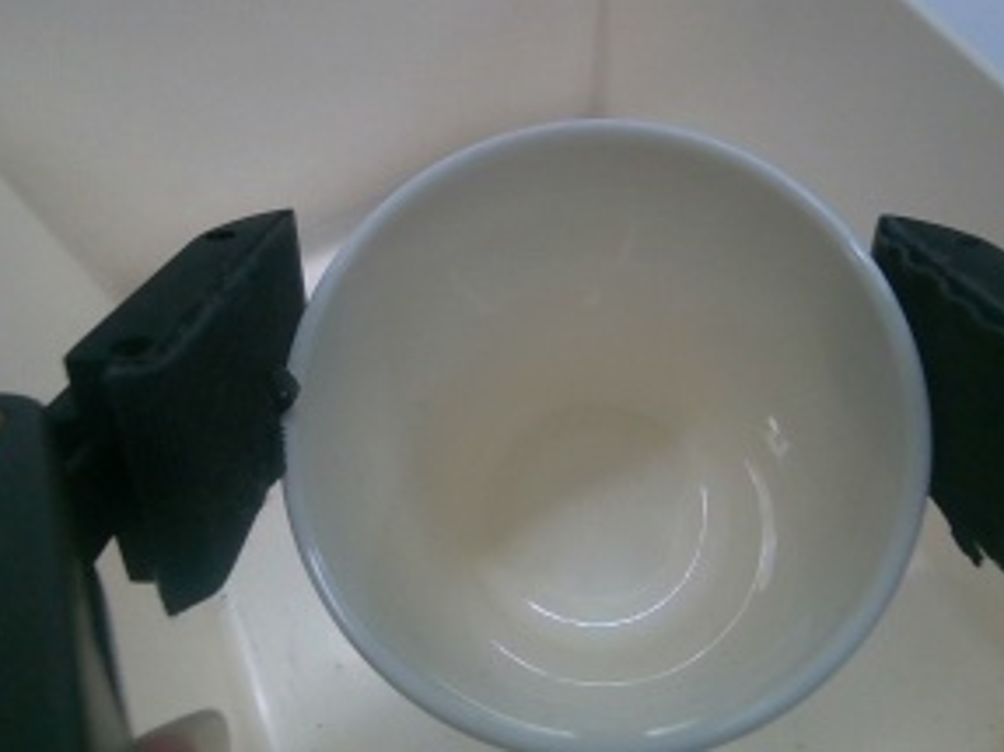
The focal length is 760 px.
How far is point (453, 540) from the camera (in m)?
0.113
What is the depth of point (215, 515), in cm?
8.0
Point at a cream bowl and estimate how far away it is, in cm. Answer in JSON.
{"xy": [603, 438], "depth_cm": 12.8}
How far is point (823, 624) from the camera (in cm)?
8.5
